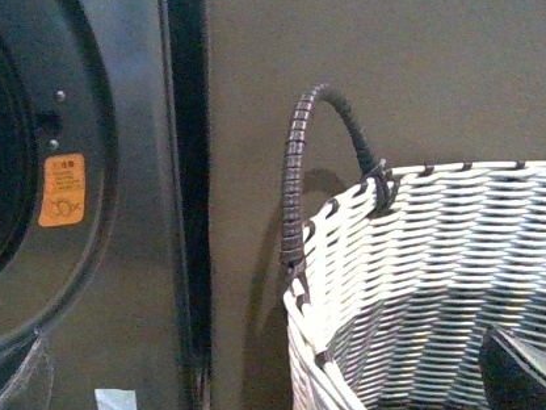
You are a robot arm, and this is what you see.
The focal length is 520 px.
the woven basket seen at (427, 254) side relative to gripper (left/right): right
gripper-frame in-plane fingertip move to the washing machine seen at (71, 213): left: 12.3 centimetres, down: 13.5 centimetres
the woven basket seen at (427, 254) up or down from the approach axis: down
